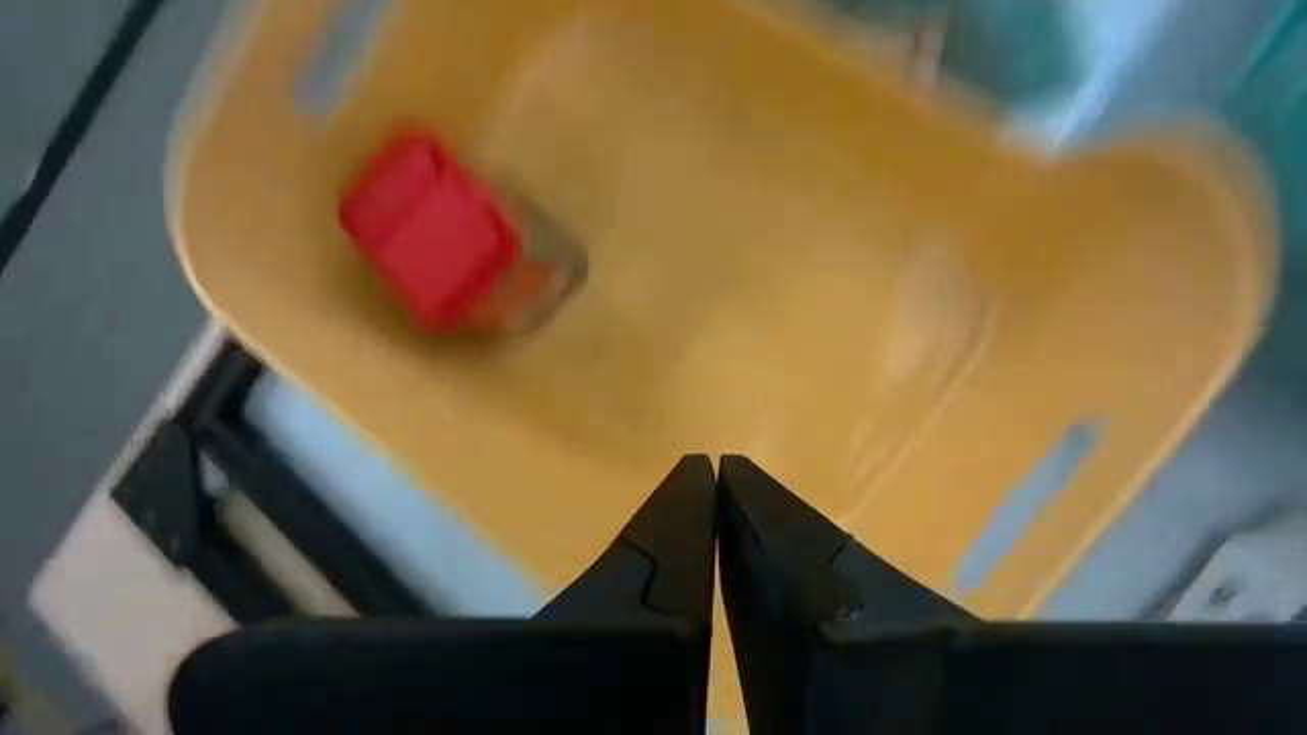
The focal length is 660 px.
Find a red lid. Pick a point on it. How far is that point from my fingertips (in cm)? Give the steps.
Where the fingertips would meet: pixel (719, 488), depth ≈ 11.0 cm
Red lid: pixel (429, 227), depth ≈ 22.8 cm
Forward = object depth - fingertip depth = 22.8 - 11.0 = 11.8 cm
Right of the fingertips ≈ -8.9 cm
Down from the fingertips ≈ -6.9 cm
Distance = √(forward² + right² + down²) = √(11.8² + (-8.9)² + (-6.9)²) = 16.3 cm
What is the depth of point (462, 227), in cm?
22.5
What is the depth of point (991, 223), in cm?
25.5
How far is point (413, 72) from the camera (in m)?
0.260
